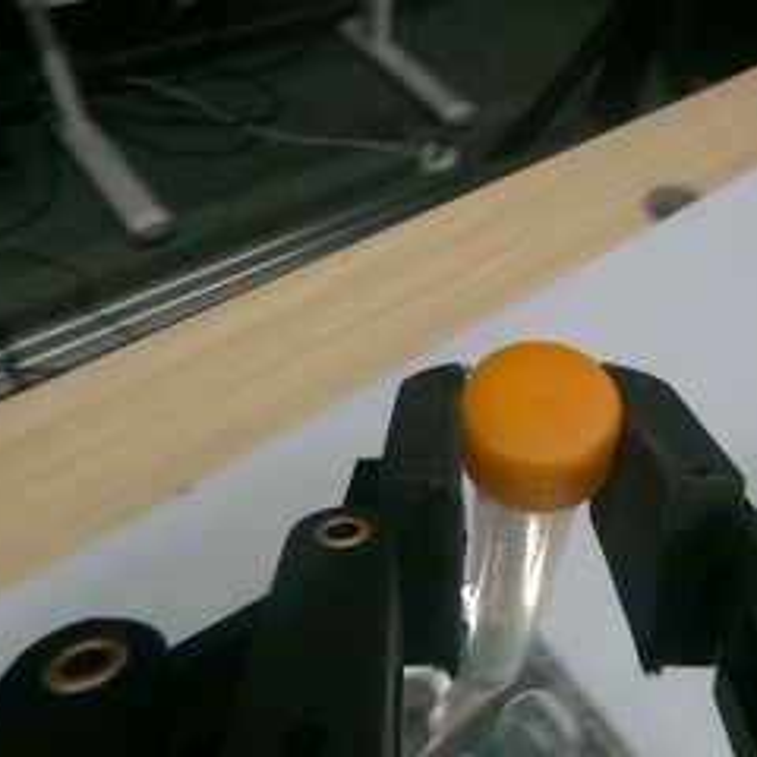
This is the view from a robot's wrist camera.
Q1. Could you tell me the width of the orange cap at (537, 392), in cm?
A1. About 2.0 cm across.

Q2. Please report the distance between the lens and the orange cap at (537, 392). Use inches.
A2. Roughly 3.6 in.

